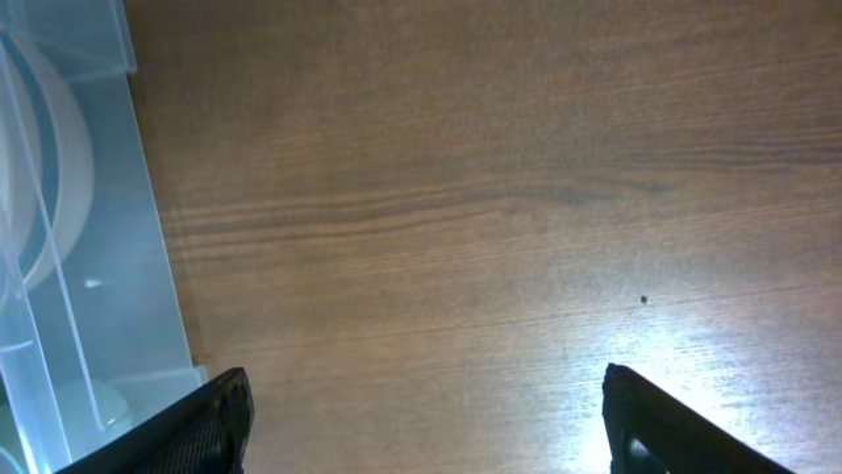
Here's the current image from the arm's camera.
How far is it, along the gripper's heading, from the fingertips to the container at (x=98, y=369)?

Close to 6.4 in.

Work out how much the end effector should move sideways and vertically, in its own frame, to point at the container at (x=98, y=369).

Go 9.1 in left and 5.6 in down.

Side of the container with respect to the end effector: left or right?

Left for the container.

